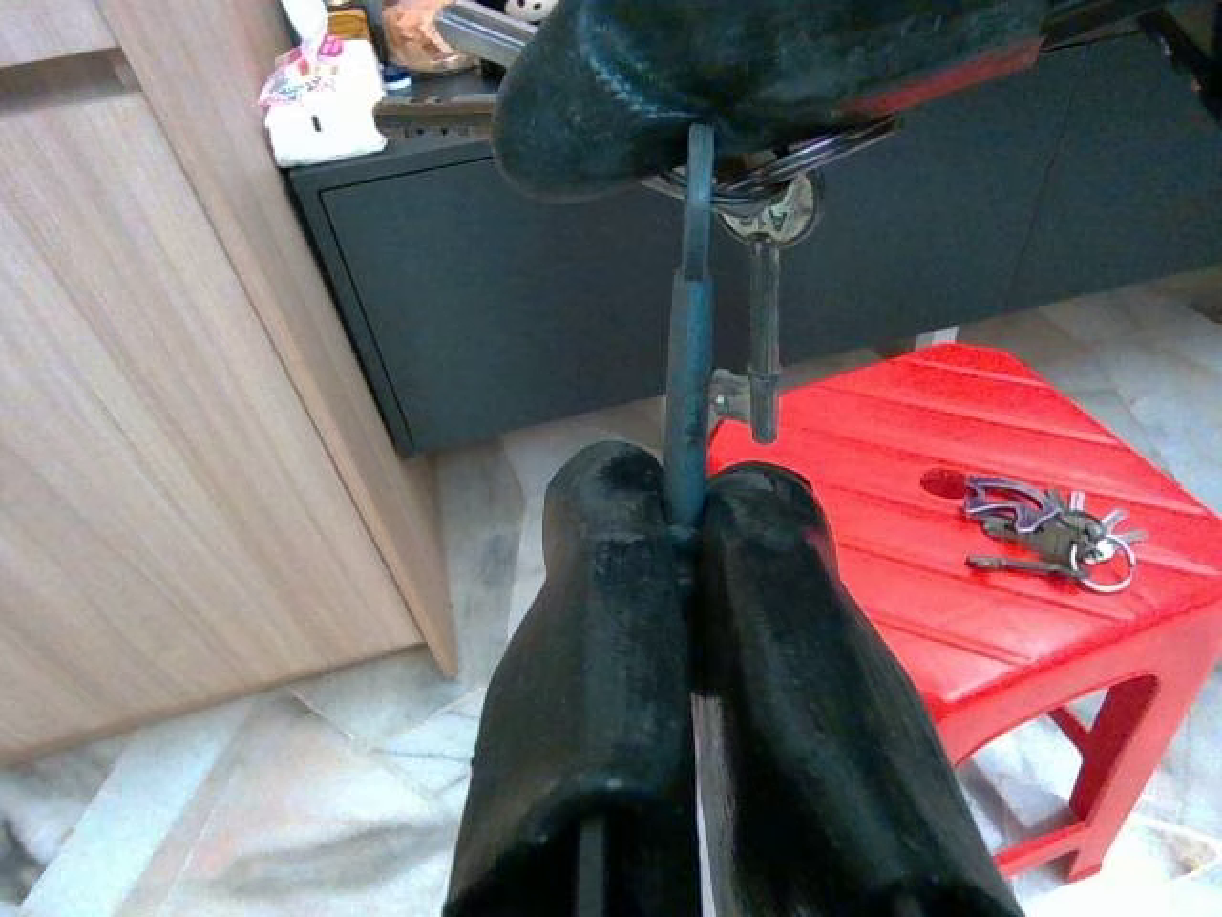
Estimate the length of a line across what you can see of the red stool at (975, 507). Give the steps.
Physical size ≈ 36.5 cm
Endpoints: (873, 365), (1158, 761)
Apparent size = sqrt((1158 - 873)^2 + (761 - 365)^2) = 488 px
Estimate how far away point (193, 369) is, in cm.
57.9
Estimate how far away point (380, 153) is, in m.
0.681
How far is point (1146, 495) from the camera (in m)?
0.489
